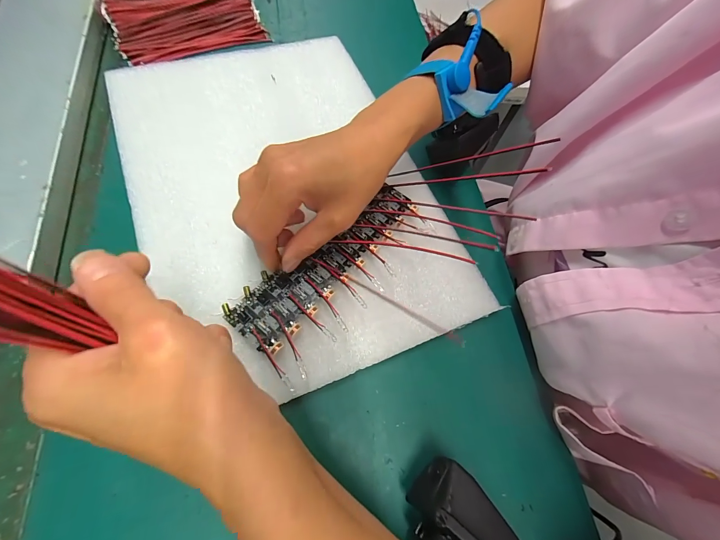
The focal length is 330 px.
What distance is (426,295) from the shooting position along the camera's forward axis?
0.231 meters

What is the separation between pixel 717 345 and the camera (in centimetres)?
13.4

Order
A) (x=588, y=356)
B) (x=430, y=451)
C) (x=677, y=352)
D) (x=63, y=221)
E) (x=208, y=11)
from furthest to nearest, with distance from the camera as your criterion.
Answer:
(x=208, y=11), (x=63, y=221), (x=430, y=451), (x=588, y=356), (x=677, y=352)

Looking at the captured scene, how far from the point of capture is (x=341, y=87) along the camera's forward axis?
0.306 m

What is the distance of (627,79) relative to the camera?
181 mm

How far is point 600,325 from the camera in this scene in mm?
169

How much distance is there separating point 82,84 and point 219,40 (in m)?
0.131

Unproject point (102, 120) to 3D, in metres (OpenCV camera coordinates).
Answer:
(-0.221, -0.128, 0.280)

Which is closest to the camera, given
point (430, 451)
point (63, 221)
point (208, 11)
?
point (430, 451)

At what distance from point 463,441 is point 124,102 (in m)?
0.372

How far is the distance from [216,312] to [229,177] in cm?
11.0

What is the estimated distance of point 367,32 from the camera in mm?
417

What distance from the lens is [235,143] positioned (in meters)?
0.270

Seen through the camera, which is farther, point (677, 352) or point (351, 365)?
point (351, 365)

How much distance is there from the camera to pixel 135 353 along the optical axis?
0.352 feet

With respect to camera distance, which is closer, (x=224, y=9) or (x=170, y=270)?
(x=170, y=270)

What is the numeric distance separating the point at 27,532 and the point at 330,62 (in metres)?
0.397

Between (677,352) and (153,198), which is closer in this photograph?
(677,352)

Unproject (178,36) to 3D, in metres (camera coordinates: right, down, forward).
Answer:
(-0.177, -0.228, 0.319)

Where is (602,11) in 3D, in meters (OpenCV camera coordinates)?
(0.142, -0.152, 0.192)

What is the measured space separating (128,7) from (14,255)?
0.875 ft

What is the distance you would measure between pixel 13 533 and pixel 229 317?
147 mm

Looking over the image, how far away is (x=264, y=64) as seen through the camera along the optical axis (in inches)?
12.20
